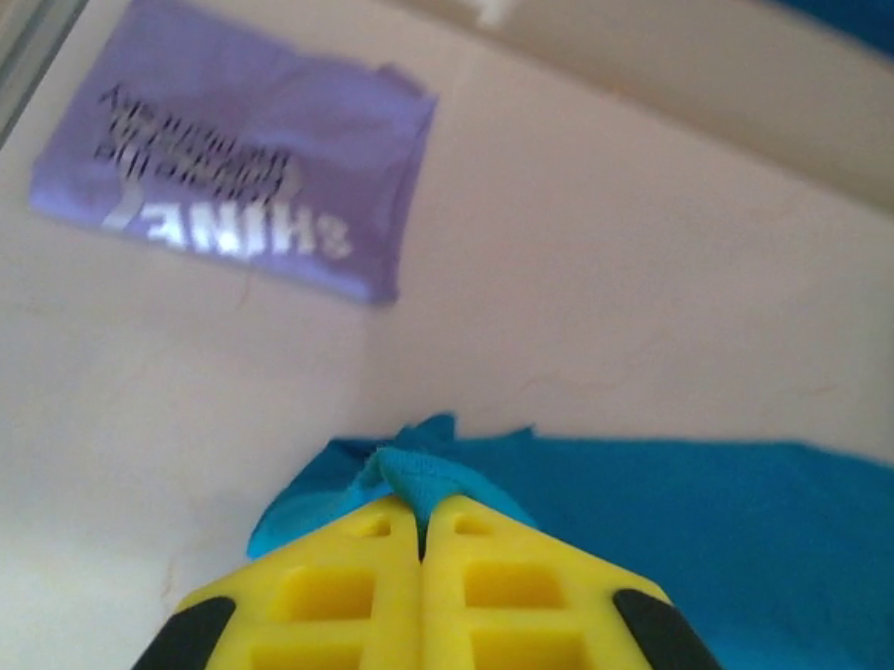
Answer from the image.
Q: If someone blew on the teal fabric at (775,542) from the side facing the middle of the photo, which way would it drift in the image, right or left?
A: right
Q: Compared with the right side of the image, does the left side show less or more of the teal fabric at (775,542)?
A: less
